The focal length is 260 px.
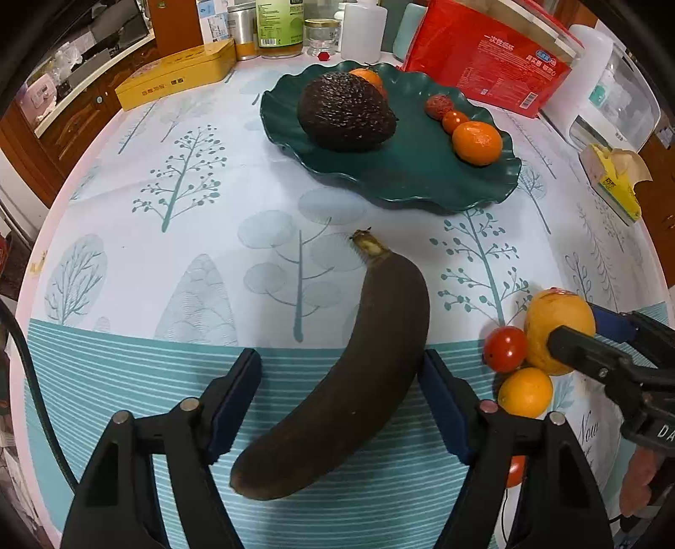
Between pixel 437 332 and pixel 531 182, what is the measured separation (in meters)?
0.215

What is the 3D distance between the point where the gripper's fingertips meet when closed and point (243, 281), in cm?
6.4

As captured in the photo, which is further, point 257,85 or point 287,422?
point 257,85

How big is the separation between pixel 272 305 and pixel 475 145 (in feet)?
0.632

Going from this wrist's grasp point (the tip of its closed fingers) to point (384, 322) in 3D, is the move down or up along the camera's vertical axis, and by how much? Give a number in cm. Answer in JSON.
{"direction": "up", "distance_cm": 2.0}

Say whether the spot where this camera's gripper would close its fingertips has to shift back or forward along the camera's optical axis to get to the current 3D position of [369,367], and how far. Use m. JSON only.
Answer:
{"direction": "back", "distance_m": 0.034}

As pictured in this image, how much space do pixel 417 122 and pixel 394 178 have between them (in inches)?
3.83

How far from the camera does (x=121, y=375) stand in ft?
0.359

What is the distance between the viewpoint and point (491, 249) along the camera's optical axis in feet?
0.525

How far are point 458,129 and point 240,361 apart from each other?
22.6 cm

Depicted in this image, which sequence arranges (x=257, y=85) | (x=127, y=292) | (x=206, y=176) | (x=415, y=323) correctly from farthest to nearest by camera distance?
1. (x=257, y=85)
2. (x=206, y=176)
3. (x=127, y=292)
4. (x=415, y=323)

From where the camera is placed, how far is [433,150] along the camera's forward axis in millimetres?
188

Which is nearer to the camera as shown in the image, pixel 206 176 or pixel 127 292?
pixel 127 292

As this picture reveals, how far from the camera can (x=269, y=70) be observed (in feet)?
0.834

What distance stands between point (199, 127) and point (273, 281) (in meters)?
0.191

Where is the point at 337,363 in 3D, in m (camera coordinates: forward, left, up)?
(0.105, -0.001, -0.032)

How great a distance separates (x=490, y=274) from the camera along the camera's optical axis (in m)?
0.152

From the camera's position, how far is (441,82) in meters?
0.243

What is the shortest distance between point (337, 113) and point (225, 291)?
0.424 ft

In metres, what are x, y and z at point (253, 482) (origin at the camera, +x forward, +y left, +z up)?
(0.077, 0.032, -0.077)

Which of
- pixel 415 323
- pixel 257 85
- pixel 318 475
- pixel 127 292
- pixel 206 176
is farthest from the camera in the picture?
pixel 257 85

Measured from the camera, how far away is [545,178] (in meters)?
0.210

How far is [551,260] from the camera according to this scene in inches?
6.46

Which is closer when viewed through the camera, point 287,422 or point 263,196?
point 287,422

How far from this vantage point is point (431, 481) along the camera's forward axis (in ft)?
0.337

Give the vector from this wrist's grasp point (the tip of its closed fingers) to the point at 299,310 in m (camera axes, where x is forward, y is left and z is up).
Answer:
(0.004, 0.019, 0.022)

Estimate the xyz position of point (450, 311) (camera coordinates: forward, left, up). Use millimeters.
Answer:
(140, -67, -15)
